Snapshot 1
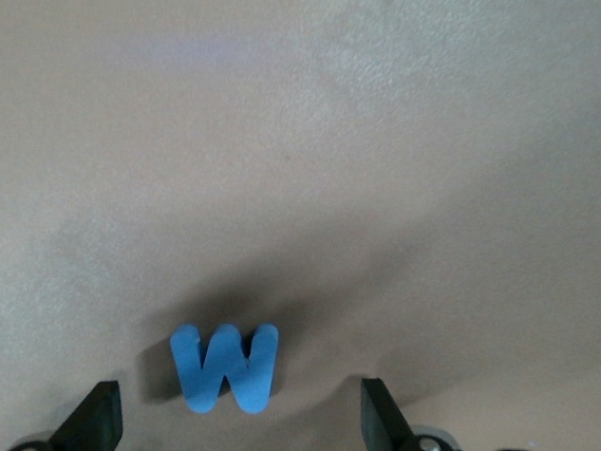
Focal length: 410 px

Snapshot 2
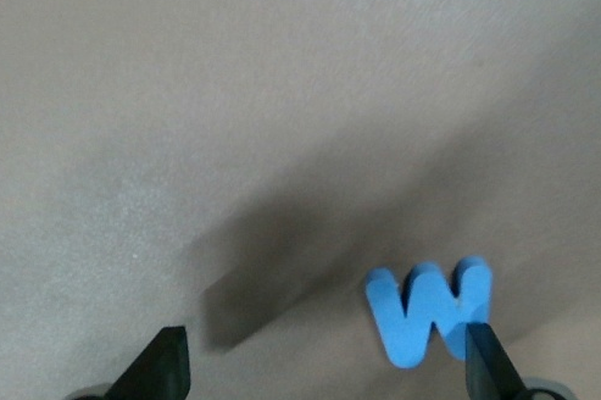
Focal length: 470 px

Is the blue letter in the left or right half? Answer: right
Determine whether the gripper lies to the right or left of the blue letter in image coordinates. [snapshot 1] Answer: right
